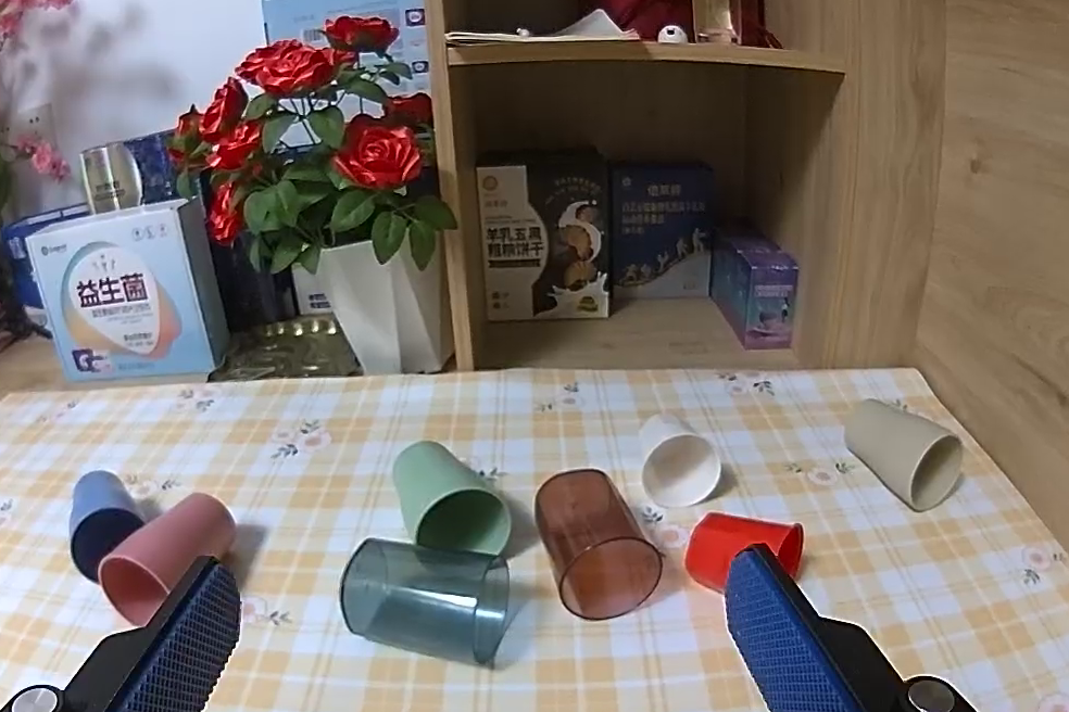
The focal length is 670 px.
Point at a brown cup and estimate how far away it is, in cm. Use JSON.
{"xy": [596, 544], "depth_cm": 39.4}
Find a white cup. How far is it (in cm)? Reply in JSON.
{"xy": [678, 461], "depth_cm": 52.1}
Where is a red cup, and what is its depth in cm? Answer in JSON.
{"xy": [715, 546], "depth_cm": 41.2}
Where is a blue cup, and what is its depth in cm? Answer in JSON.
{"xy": [102, 523], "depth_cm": 46.5}
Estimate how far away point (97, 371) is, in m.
0.879
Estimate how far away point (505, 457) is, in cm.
60.0
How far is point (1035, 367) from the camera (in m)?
0.444
